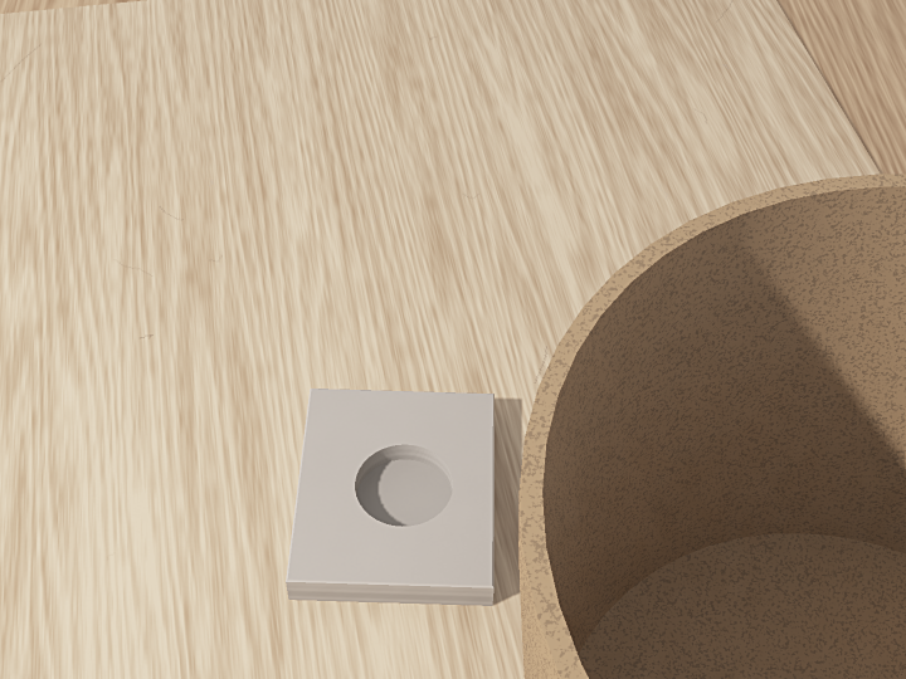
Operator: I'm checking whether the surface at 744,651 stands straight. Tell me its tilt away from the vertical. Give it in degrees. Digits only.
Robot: 90
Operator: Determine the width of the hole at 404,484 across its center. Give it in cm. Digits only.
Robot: 2.6
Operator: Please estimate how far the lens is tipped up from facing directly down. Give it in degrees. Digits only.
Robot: 41
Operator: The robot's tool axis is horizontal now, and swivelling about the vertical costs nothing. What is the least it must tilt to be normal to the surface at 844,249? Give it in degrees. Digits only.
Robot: 3
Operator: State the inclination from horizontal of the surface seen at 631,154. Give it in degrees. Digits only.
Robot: 0
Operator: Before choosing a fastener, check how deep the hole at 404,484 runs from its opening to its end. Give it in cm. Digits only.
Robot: 0.7
